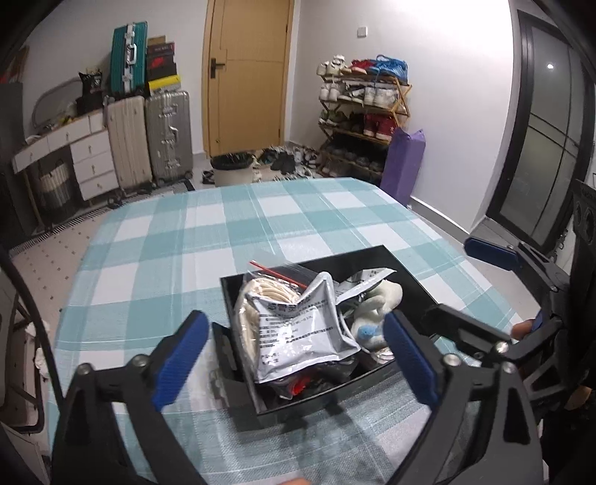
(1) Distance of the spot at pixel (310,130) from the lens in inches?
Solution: Approx. 85 inches
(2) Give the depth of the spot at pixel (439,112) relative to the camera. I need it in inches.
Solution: Approx. 41 inches
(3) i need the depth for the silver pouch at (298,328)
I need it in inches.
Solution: Approx. 6 inches
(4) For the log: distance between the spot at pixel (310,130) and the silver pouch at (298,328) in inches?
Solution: Approx. 94 inches
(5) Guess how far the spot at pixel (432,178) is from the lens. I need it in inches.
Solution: Approx. 50 inches
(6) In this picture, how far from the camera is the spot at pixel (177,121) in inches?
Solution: Approx. 52 inches
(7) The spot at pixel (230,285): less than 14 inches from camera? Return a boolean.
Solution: True
